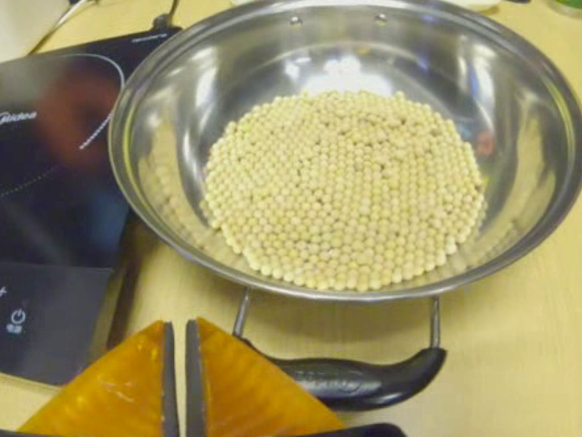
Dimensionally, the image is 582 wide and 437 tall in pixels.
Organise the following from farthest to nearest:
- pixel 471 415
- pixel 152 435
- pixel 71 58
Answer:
pixel 71 58 → pixel 471 415 → pixel 152 435

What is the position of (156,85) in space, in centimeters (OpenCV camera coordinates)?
(-8.6, -9.9, 25.4)

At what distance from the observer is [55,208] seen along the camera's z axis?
21.5 centimetres

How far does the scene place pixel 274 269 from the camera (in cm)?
22.2

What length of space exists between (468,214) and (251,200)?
0.132 metres

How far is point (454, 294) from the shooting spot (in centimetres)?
22.4

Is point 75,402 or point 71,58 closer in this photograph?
point 75,402

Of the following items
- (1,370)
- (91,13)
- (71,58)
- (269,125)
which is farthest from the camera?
(91,13)

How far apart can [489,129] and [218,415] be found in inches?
10.18

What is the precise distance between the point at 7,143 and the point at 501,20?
1.734ft

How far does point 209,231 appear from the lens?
23.5cm

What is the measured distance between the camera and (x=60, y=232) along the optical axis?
0.203 metres

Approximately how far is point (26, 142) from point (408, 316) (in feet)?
0.928

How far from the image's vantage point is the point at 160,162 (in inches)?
9.55

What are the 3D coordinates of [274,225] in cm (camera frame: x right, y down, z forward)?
(-0.9, 0.4, 24.3)

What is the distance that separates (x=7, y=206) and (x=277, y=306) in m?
0.176

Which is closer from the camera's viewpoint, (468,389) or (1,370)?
(1,370)

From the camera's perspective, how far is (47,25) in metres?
0.484

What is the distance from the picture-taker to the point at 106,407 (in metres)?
0.090

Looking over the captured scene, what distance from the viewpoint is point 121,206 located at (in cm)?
21.5

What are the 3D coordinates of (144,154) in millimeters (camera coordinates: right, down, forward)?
(-84, -42, 231)

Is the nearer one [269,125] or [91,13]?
[269,125]

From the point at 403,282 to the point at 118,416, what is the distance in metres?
0.159
